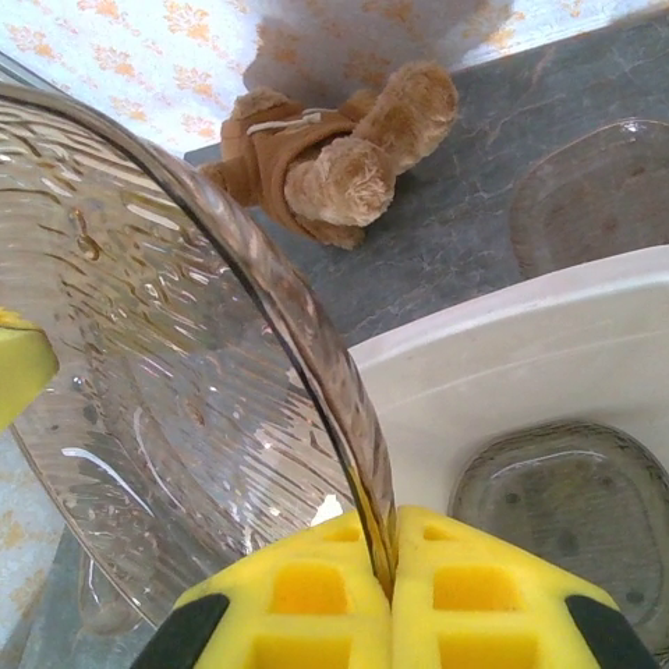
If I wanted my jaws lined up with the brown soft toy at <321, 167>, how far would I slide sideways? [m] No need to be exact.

It comes to 0.06 m left.

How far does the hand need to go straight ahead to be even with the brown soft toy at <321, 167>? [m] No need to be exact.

About 0.35 m along the axis.

